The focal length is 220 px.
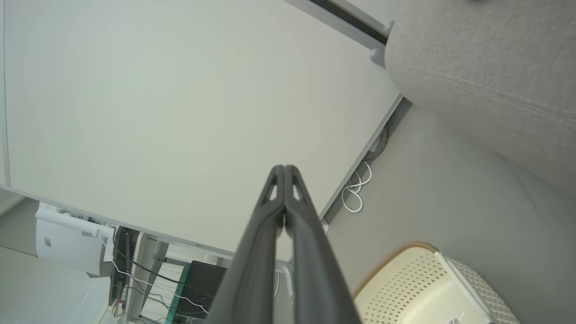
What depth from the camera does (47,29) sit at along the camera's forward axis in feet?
1.84

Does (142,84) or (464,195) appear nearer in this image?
(464,195)

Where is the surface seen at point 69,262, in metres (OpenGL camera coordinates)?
(-1.088, -0.514, -1.058)

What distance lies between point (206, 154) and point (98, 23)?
0.47 meters

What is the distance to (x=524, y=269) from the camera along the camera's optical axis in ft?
1.20

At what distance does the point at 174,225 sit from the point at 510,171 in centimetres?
108.0

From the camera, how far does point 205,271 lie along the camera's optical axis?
210.4cm

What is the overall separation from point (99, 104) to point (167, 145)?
0.23 meters

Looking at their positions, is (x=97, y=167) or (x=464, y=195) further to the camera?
(x=97, y=167)

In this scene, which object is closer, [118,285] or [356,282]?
[356,282]

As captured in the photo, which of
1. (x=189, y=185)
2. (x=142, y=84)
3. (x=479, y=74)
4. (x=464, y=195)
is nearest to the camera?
(x=479, y=74)

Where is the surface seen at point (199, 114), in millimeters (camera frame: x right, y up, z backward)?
(-279, 150, -714)

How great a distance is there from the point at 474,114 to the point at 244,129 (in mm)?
627

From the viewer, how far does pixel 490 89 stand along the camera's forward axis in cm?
19.8

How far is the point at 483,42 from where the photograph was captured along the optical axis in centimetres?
20.1

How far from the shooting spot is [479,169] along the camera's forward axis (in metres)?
0.50

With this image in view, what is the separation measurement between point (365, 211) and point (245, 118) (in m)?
0.55

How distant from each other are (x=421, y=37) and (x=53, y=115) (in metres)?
1.00

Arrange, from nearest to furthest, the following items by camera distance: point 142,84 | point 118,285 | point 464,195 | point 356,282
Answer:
point 464,195, point 142,84, point 356,282, point 118,285

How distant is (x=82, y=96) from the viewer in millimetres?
656

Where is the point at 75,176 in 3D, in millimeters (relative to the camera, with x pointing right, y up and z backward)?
(-763, -59, -777)

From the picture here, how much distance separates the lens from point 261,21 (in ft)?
2.00

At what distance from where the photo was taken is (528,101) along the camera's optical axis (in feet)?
0.54
